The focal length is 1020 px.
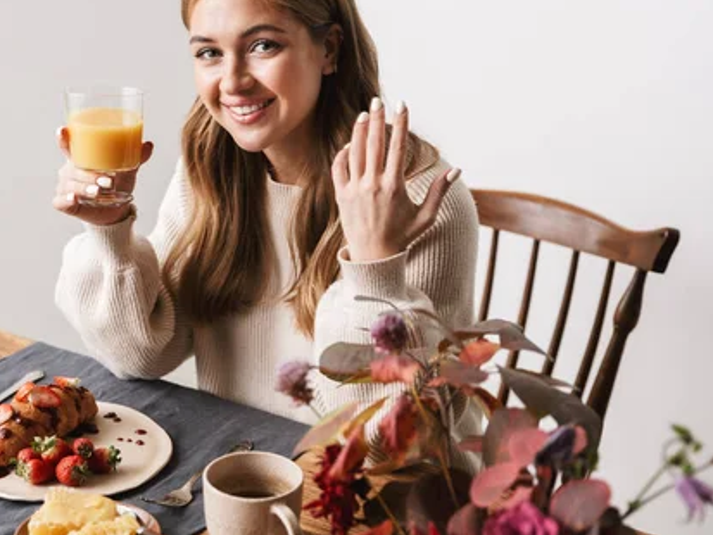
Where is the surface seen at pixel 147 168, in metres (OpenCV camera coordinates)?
(-0.60, -0.28, 2.90)

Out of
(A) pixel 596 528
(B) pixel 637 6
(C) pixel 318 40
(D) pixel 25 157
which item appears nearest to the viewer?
(A) pixel 596 528

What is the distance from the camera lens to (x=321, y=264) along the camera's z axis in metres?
1.58

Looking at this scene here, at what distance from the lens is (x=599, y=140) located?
2255mm

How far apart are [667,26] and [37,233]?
1726 mm

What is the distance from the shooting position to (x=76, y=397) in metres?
1.28

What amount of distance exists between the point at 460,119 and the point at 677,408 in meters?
0.83

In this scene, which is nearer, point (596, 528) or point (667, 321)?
point (596, 528)

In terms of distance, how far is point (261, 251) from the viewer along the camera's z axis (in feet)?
5.49

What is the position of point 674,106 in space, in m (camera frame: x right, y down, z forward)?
(0.67, -0.34, 2.16)

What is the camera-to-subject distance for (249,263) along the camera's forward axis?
65.3 inches

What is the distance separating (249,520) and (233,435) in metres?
0.32

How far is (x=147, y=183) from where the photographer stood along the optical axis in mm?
2908

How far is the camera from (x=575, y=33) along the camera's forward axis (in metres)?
2.23

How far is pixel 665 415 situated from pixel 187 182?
4.12ft

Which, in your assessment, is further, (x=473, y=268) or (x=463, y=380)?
(x=473, y=268)

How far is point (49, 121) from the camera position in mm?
2713

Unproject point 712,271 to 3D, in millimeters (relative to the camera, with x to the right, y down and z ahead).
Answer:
(760, 9, 2190)

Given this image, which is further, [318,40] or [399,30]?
[399,30]

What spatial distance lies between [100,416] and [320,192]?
1.66 ft

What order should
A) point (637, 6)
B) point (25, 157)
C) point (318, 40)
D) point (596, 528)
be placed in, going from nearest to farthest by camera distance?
point (596, 528) < point (318, 40) < point (637, 6) < point (25, 157)

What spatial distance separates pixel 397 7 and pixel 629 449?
1.19 meters

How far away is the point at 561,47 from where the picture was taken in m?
2.25
